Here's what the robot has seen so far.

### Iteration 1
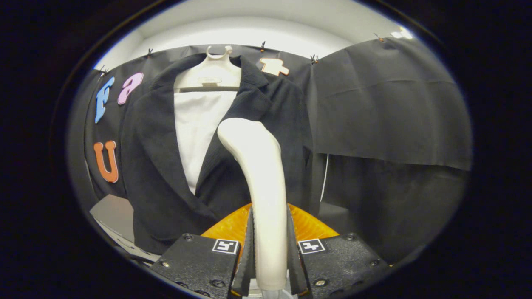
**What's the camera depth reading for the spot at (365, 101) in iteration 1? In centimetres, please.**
46.3


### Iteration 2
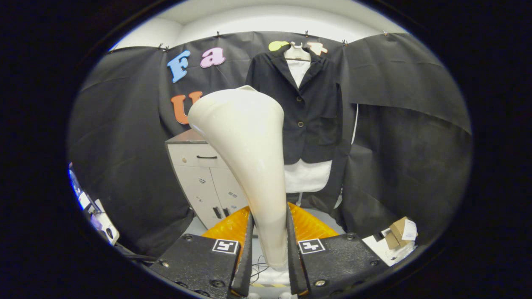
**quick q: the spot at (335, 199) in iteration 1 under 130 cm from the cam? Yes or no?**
yes

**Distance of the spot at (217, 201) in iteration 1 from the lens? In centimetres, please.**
19.0

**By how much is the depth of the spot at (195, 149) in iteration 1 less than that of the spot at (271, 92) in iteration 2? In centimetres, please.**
34.9

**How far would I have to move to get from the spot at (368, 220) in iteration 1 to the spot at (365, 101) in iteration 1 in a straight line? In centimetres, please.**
72.4

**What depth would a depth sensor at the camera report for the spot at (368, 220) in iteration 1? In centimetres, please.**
48.9

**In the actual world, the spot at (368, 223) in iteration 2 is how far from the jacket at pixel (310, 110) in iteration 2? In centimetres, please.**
123.5

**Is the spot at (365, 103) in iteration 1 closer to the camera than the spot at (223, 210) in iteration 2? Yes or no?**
yes

